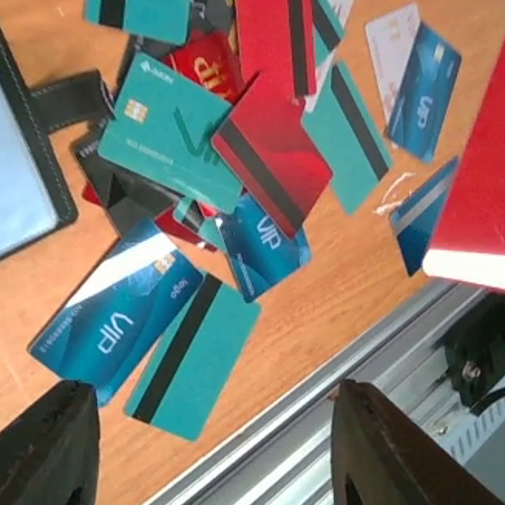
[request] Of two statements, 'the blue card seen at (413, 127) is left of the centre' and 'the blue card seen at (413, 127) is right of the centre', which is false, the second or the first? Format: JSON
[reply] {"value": "the first"}
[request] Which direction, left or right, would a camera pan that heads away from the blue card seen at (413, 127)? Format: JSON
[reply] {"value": "left"}
